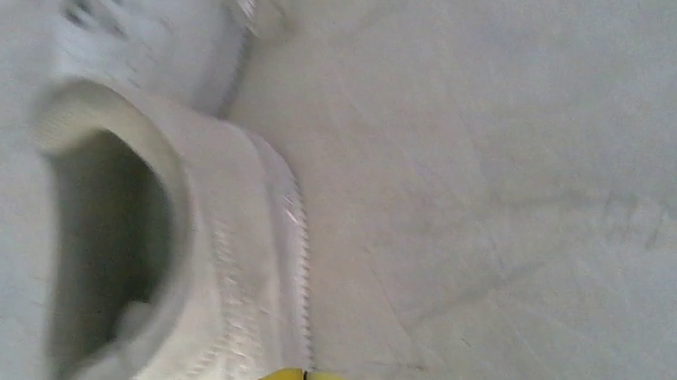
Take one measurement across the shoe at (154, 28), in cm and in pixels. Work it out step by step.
True span: about 11.2 cm
Endpoints: (55, 28), (279, 28)
Apparent span = 279 - 55 = 224 px
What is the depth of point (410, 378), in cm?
20.7
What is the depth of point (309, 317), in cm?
22.7
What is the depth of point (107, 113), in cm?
14.9
